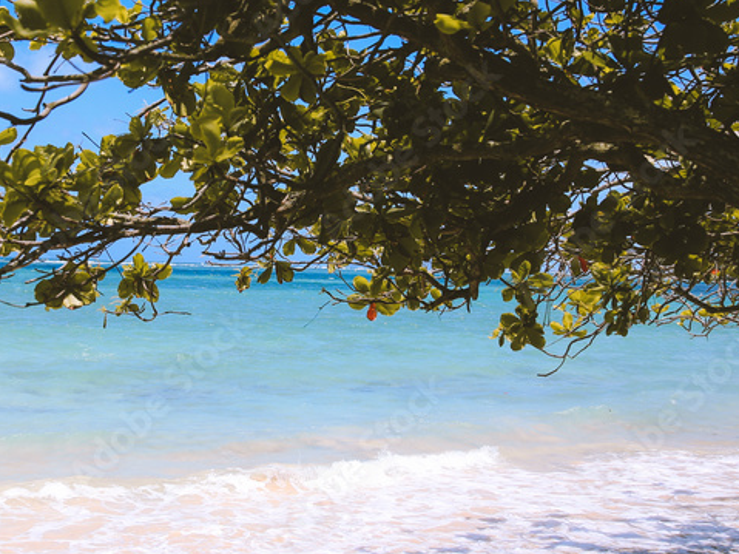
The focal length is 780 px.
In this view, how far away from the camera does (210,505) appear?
353 inches

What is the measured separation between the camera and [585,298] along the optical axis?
523cm

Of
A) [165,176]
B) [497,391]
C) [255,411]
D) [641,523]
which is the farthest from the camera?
[497,391]

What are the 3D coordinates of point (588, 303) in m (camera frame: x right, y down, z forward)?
(1.33, 0.14, 5.24)

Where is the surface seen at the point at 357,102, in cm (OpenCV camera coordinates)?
(-6, -70, 312)

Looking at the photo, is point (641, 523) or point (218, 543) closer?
point (218, 543)

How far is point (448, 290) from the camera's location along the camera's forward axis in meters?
3.71

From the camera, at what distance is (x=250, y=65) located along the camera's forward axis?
2867mm

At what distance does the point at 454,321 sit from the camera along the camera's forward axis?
111 feet

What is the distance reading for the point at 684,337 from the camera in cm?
3215

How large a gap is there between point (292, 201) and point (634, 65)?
4.70ft

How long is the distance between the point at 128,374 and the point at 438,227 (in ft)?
49.2

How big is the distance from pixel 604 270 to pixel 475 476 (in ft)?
22.0

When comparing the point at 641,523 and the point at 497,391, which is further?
the point at 497,391

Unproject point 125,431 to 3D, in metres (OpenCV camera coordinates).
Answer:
(-3.87, 2.43, 12.22)

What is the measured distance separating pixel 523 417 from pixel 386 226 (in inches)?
498

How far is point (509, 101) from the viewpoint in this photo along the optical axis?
11.1 feet

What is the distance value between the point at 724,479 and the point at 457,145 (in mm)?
10247

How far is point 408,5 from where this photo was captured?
293 centimetres

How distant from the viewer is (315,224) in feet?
10.5

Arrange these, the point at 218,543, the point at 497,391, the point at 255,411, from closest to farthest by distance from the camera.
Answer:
the point at 218,543, the point at 255,411, the point at 497,391

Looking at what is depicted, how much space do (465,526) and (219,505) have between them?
8.75 ft

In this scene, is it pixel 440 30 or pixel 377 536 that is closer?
pixel 440 30
